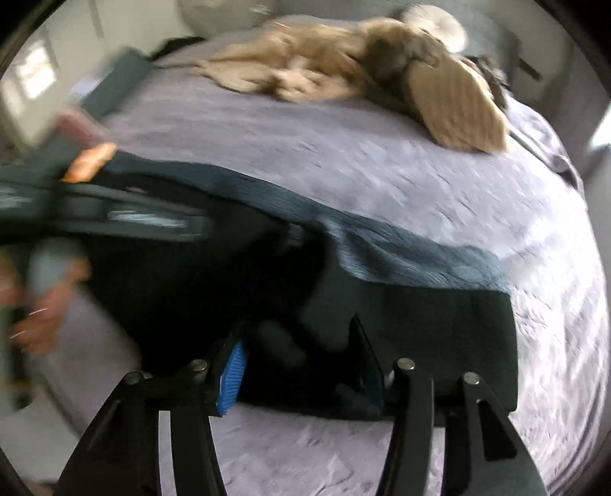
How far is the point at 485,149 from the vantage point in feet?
0.910

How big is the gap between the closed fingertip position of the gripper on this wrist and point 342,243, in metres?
0.111

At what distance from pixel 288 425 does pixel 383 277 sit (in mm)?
150

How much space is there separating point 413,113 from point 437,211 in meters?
0.243

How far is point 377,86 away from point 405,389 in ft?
1.619

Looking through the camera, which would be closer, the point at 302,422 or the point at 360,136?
the point at 302,422

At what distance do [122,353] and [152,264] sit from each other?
0.099 m

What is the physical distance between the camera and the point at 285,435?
14.5 cm

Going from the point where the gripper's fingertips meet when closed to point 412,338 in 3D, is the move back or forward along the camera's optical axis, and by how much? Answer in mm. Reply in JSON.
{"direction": "forward", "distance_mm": 38}

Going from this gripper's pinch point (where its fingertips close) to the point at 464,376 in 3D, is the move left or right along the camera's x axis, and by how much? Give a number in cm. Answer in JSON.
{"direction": "right", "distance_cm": 5.8}

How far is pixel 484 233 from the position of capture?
0.224 metres

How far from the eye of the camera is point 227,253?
0.678ft

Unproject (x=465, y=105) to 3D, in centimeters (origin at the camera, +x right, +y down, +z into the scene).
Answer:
(24.5, -23.0, 22.5)

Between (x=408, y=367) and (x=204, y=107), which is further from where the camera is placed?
(x=204, y=107)

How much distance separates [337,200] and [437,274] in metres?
0.130

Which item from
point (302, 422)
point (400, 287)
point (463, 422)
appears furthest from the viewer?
point (400, 287)

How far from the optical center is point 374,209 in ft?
0.785

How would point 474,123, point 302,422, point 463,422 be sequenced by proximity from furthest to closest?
1. point 474,123
2. point 302,422
3. point 463,422

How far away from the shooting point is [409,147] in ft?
0.954

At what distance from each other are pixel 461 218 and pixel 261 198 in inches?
9.22

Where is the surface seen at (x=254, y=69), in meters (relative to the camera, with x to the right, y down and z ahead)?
(-0.118, -0.493, 0.448)

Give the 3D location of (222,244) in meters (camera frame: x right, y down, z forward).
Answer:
(-0.073, -0.015, 0.211)

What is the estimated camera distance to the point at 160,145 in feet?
0.993

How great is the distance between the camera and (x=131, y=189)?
9.34 inches

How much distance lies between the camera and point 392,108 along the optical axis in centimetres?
35.7

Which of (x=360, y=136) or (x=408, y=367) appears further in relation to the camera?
(x=360, y=136)

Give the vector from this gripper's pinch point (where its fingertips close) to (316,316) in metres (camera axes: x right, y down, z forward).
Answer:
(0.011, 0.005, 0.043)
